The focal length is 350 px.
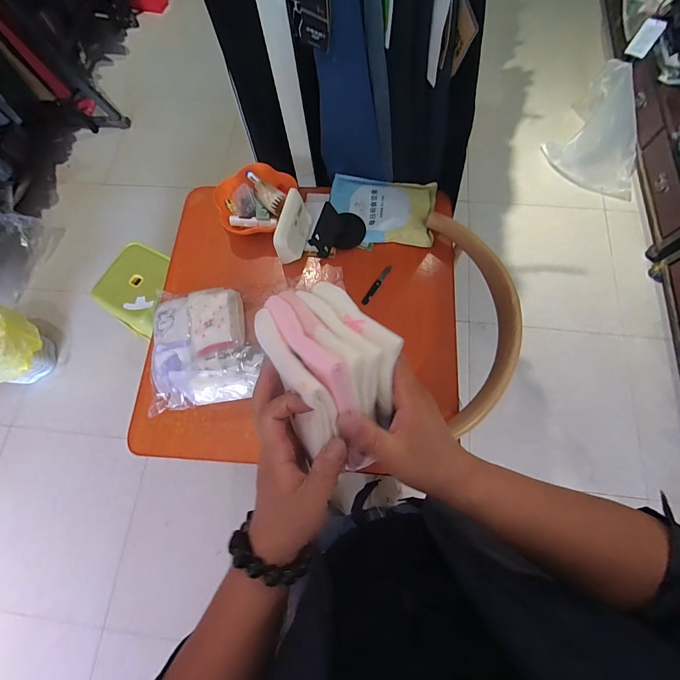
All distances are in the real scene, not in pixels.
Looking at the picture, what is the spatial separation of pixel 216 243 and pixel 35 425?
1129 mm

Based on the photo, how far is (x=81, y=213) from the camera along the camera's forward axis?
1632mm

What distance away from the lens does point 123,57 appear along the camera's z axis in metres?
1.944

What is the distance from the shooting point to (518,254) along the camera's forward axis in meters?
1.533

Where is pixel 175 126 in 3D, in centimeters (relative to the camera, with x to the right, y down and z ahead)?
(-90.6, -117.4, 192.3)

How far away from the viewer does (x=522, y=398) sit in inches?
53.13

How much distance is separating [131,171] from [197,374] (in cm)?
150.9

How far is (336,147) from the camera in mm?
761

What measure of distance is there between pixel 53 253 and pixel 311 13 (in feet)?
5.418

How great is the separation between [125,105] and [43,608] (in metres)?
2.277

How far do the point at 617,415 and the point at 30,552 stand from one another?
2116 millimetres

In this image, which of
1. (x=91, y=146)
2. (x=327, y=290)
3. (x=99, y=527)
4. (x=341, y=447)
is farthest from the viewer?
(x=91, y=146)

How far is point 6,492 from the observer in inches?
50.29

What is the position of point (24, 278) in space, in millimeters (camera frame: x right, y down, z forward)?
(-1372, -267, 1519)

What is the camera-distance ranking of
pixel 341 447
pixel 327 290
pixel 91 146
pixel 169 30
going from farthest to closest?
pixel 169 30 > pixel 91 146 > pixel 327 290 > pixel 341 447

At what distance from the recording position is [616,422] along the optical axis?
124.1 centimetres

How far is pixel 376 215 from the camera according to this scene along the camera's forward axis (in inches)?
31.84

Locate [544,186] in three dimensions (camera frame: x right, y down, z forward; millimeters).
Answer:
(972, -732, 1661)

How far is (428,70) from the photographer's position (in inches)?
21.91

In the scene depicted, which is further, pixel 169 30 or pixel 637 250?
pixel 169 30

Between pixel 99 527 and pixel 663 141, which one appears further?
pixel 663 141

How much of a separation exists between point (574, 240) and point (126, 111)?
7.549ft

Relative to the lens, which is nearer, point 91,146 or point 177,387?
point 177,387
